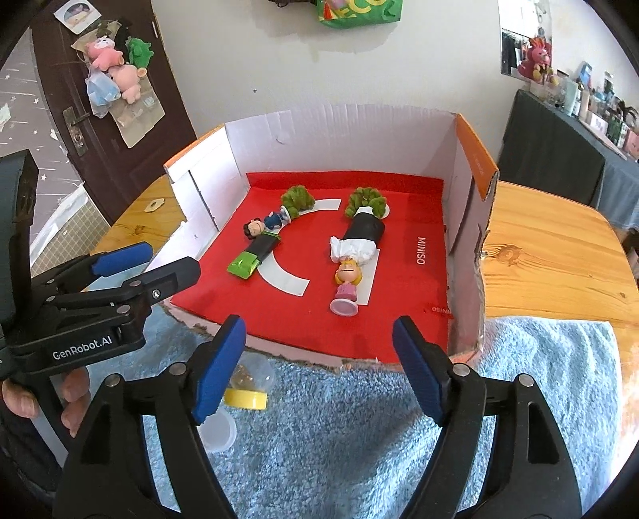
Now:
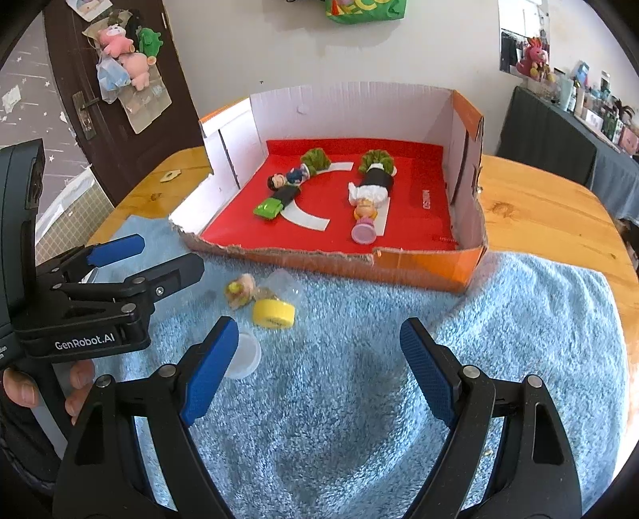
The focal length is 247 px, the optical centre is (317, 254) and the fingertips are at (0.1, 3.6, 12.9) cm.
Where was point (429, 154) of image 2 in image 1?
[427, 189]
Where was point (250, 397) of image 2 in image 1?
[228, 469]
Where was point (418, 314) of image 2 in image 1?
[396, 405]
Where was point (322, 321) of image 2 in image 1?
[295, 404]
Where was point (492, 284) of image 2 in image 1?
[485, 367]
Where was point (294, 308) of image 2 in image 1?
[266, 394]
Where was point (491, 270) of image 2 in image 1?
[486, 349]
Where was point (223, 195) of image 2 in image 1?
[200, 242]
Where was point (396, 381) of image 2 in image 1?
[366, 472]
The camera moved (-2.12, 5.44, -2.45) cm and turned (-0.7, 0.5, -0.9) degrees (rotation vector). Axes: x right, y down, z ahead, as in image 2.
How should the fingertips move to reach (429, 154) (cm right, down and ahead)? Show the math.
Same point in image 1: (427, 189)
Lens distortion: too large to triangulate
Depth by eye: about 27.7 cm
Right of the camera: about 14.5 cm
Down from the camera: about -13.0 cm
From the fingertips = (right, down, depth) - fingertips = (14.5, -13.0, 27.7) - (0.1, 3.6, 12.9) = (14.4, -16.6, 14.8) cm
If I closed now, would that point be between the fingertips? no
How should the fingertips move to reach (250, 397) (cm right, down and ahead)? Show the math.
Same point in image 1: (228, 469)
Lens distortion: too large to triangulate
Depth by eye: about 14.4 cm
Right of the camera: about -4.6 cm
Down from the camera: about 9.8 cm
From the fingertips = (right, down, depth) - fingertips = (-4.6, 9.8, 14.4) - (0.1, 3.6, 12.9) = (-4.7, 6.2, 1.5) cm
If I closed now, would that point be between the fingertips? no
